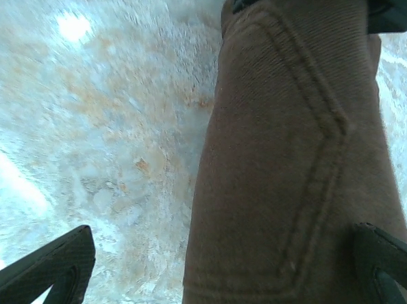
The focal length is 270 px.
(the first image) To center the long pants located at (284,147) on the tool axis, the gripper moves 24 millimetres to the right and 25 millimetres up.
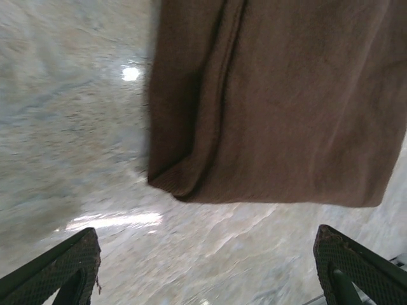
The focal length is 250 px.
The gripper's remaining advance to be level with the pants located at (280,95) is 76 millimetres.
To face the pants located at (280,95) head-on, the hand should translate 43 millimetres to the right and 38 millimetres up.
